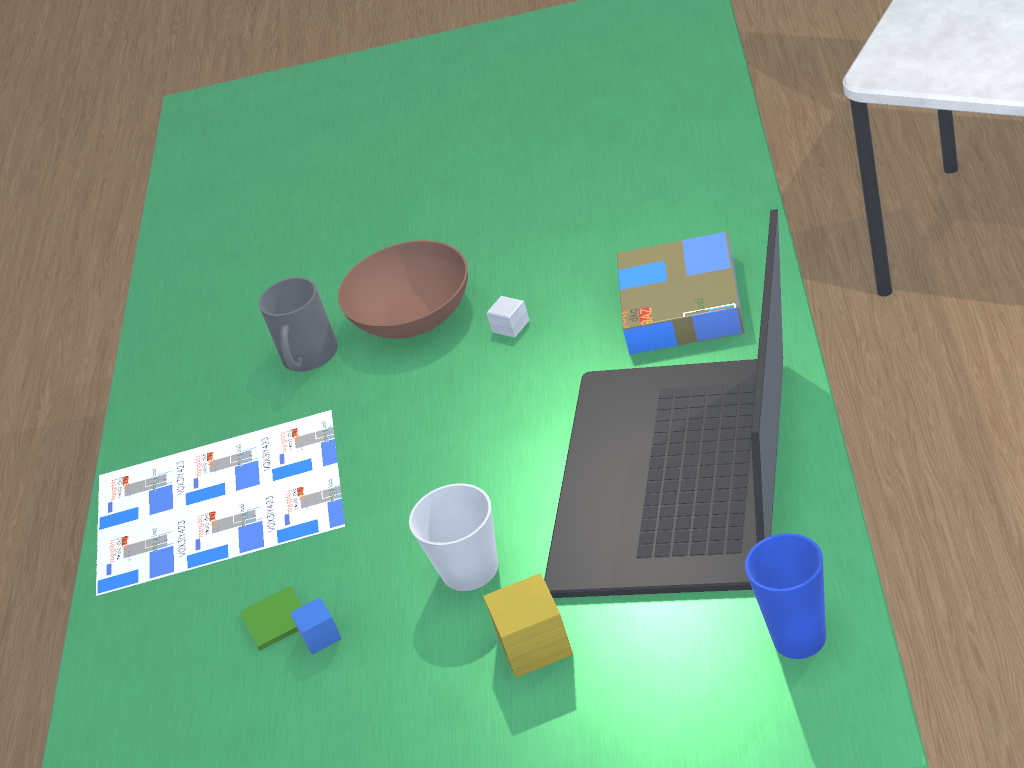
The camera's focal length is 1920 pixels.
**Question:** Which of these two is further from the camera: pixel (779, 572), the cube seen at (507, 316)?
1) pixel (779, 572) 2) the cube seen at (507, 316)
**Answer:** 2

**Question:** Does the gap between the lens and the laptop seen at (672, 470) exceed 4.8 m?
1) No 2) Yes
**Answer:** 1

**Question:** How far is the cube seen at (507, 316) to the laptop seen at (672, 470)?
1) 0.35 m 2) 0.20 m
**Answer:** 1

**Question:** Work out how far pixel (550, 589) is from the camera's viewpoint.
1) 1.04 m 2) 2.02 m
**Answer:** 2

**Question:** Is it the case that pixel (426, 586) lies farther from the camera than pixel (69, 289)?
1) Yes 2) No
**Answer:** 2

